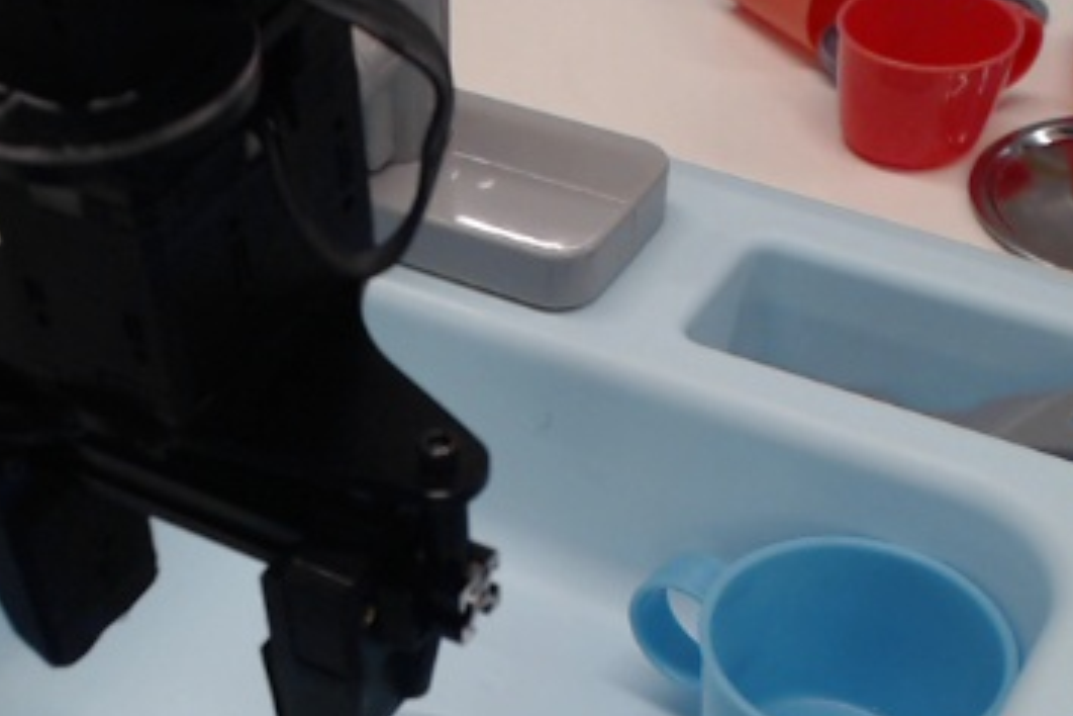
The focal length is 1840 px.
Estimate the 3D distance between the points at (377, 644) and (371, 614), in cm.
0.6
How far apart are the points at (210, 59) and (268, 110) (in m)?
0.016
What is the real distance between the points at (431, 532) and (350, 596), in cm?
1.4
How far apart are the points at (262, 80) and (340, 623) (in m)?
0.069
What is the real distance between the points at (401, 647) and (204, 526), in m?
0.037
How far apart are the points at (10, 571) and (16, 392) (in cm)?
2.9
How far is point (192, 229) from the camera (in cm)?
22.4
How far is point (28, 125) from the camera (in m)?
0.207
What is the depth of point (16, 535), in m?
0.279
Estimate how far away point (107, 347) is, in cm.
23.7
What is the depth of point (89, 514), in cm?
29.3
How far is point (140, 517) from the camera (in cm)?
30.5
